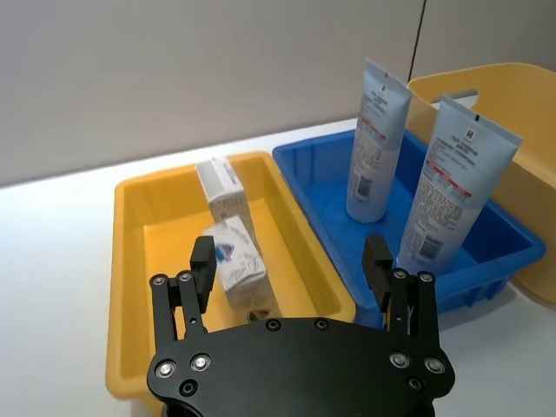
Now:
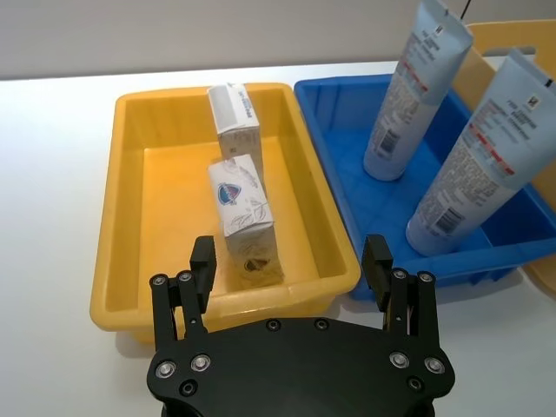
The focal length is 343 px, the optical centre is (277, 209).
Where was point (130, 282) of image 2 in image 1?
[141, 353]
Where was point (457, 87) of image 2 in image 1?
[416, 131]
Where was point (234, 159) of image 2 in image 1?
[225, 222]
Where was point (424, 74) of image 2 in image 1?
[380, 125]
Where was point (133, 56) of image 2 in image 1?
[126, 147]
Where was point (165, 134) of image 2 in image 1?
[161, 211]
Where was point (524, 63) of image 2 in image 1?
[455, 105]
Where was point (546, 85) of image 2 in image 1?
[476, 120]
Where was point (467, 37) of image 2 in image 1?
[406, 92]
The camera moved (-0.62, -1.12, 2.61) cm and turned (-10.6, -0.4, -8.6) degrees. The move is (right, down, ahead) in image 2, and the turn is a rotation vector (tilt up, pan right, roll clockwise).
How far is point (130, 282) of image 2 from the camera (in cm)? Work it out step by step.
In image 1: (141, 353)
Lens distortion: small
Corrected for the turn = (141, 353) rotated by (10.6, 0.4, 8.6) degrees = (136, 263)
Disparity in y = 263 - 282 = -19 px
Pixels from centre = 263 - 209 = 54 px
Depth = (focal length * move down - pixels from centre * move ahead) / disparity = (343 * (-1.12) - 54 * 2.61) / (-19) = (-384.16 - 140.94) / (-19) = -525.1 / (-19) = 27.6 cm
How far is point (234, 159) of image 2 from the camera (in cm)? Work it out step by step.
In image 1: (225, 222)
Lens distortion: small
Corrected for the turn = (225, 222) rotated by (10.6, 0.4, 8.6) degrees = (230, 151)
Disparity in y = 151 - 159 = -8 px, too small to triangulate
Depth by eye: about 25.2 cm
